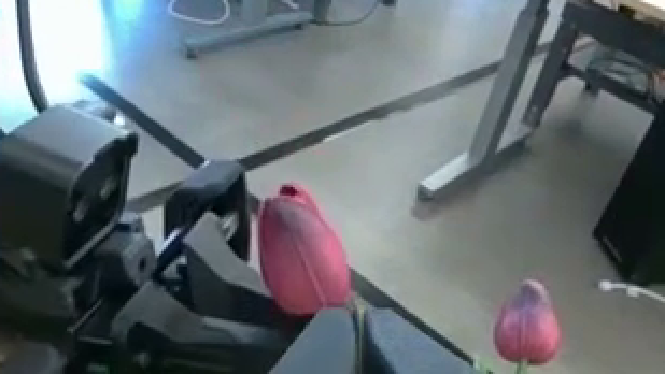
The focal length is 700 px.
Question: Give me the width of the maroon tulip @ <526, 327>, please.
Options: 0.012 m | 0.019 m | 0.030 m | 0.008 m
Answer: 0.030 m

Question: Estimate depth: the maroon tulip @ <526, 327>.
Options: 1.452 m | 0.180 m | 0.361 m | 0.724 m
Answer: 0.361 m

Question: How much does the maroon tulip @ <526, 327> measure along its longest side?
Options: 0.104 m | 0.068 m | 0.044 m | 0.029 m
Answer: 0.044 m

